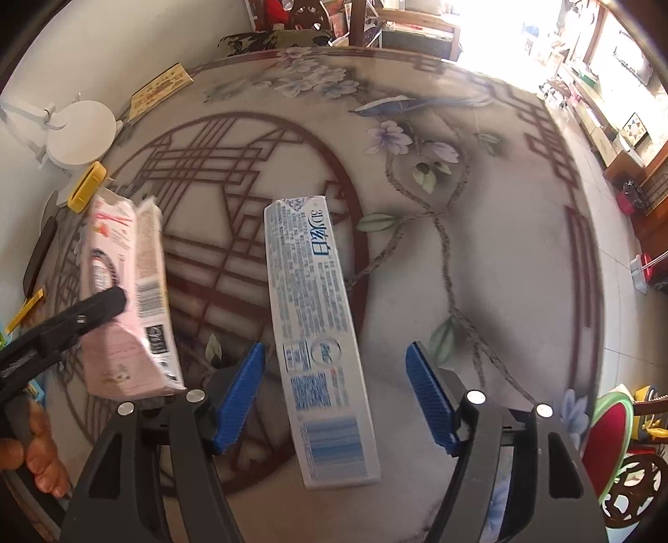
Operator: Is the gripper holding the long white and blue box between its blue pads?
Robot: No, it's resting on the table.
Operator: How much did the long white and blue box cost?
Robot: I can't tell its price from the photo.
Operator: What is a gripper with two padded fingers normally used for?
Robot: It is normally used to grasp, lift and move objects.
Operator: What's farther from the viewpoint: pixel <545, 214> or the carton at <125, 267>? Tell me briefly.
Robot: pixel <545, 214>
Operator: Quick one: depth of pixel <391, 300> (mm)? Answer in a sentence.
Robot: The depth is 165 mm.
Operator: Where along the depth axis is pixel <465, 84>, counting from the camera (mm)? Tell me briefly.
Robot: Estimated at 249 mm.
